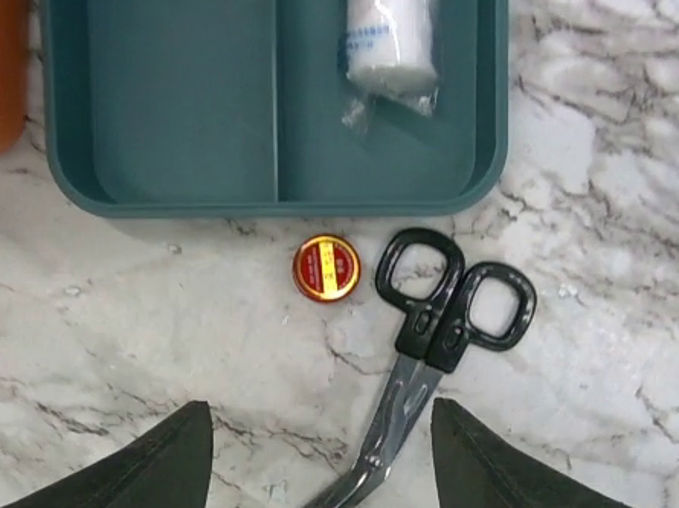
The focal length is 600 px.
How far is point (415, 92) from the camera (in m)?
0.206
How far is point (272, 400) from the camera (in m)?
0.239
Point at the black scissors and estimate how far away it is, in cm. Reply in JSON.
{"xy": [437, 333], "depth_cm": 23.1}
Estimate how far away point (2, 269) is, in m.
0.235
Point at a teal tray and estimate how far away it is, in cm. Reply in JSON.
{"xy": [199, 95], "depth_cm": 22.6}
